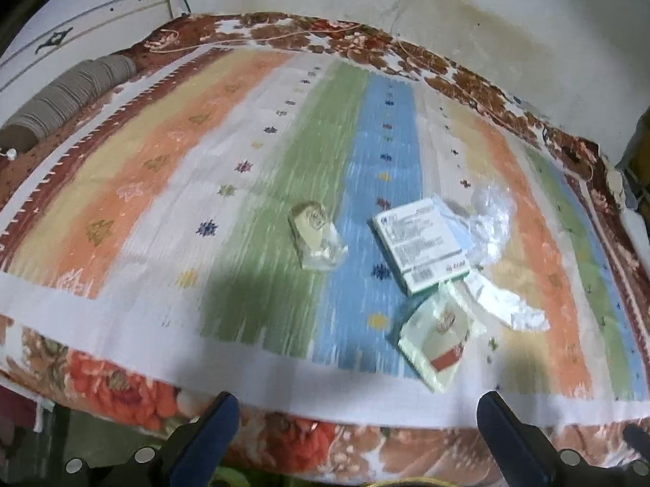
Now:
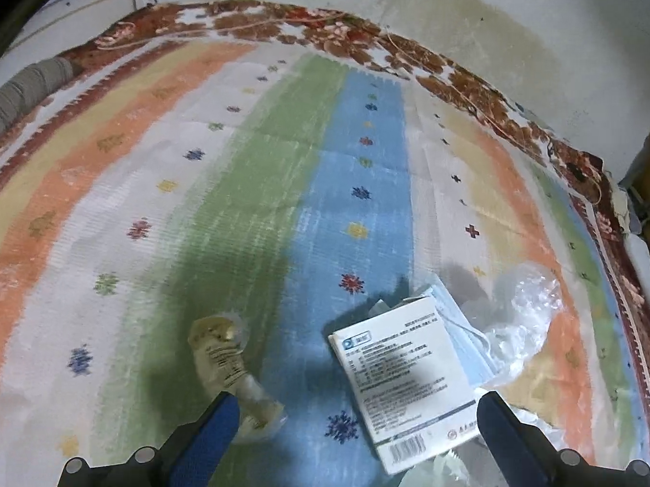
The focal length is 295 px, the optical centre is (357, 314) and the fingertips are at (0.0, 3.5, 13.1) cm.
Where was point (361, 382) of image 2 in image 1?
[392, 240]
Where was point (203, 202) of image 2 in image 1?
[285, 154]
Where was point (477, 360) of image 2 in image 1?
[463, 235]
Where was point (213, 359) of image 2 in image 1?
[310, 216]
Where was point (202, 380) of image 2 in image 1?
[300, 232]
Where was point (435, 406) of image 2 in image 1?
[437, 252]
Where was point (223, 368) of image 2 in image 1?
[316, 219]
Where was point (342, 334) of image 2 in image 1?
[380, 217]
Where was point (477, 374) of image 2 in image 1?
[463, 242]
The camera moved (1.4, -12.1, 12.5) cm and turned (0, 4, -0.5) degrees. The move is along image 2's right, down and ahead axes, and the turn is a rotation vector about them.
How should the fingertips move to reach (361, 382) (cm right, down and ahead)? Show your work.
In image 1: (392, 240)
Lens distortion: small
With the camera's turn undone = (392, 240) rotated by (0, -4, 0.5) degrees = (372, 241)
Disparity in y = 241 - 382 = -141 px
Pixels from centre = 241 - 314 = -73 px
Depth = (focal length * move down - pixels from centre * move ahead) / disparity = (295 * (-12.1) - (-73) * 12.5) / (-141) = (-3569.5 - (-912.5)) / (-141) = -2657 / (-141) = 18.8 cm
Right of the camera = (x - centre x) * depth / focal length = (361 - 357) * 18.8 / 295 = 0.3 cm
Down from the camera = (y - centre y) * depth / focal length = (382 - 314) * 18.8 / 295 = 4.3 cm
From the fingertips = (right, down, depth) - fingertips = (0.3, 4.3, 18.8) - (0.0, 3.5, 13.1) = (0.3, 0.8, 5.7) cm
Between the fingers? no
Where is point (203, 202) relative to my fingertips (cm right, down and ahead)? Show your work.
In image 1: (285, 154)
Lens distortion: too large to triangulate
Depth: about 22.1 cm
Right of the camera: about -13.6 cm
Down from the camera: about -9.9 cm
From the fingertips = (right, down, depth) - fingertips = (-13.6, -9.9, 22.1) - (0.0, 3.5, 13.1) = (-13.6, -13.4, 9.0) cm
Between the fingers? no
